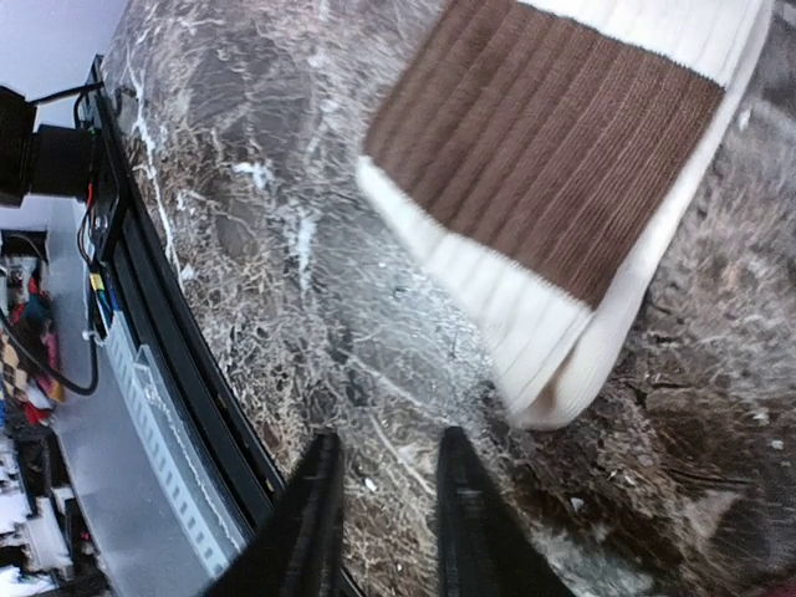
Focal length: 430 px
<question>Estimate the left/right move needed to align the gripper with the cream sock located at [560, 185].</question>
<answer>40 millimeters to the right</answer>
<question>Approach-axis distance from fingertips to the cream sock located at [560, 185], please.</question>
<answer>44 millimeters</answer>
